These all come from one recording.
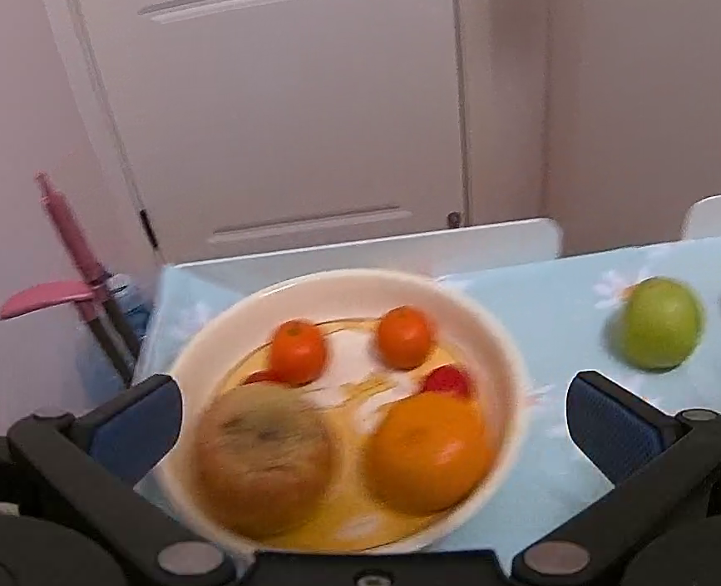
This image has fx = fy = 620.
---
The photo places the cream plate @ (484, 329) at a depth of 34.9 centimeters.
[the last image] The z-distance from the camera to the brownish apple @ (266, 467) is 25.9 centimeters.
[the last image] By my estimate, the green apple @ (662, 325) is 32.4 centimeters from the camera.
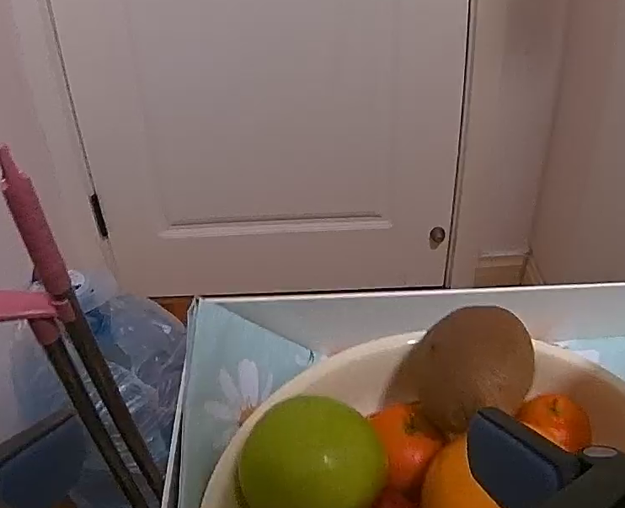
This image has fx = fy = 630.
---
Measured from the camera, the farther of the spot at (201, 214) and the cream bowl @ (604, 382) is the spot at (201, 214).
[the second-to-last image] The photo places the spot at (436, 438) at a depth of 27.6 centimeters.
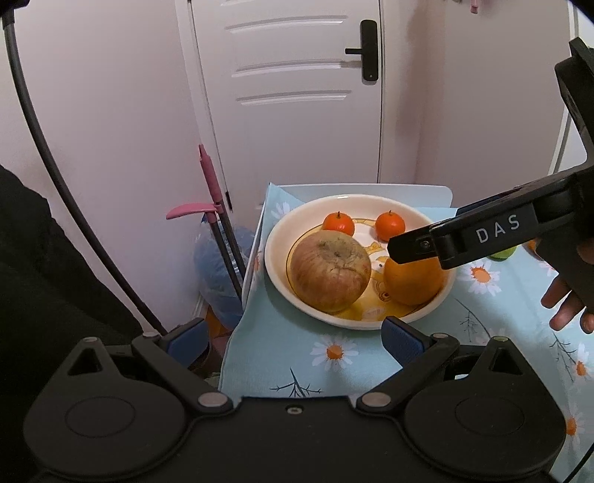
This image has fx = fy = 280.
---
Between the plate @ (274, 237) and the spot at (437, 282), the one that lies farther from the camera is the plate @ (274, 237).
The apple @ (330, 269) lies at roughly 21.3 centimeters from the camera.
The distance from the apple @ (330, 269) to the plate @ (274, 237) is 10.2 centimeters.
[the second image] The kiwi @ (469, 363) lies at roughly 22.2 centimeters from the camera.
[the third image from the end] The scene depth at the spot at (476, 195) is 142.5 centimeters.
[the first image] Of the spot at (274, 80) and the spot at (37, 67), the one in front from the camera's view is the spot at (37, 67).
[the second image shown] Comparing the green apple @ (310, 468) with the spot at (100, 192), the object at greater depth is the spot at (100, 192).
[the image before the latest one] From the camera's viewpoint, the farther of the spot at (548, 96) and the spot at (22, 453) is the spot at (548, 96).
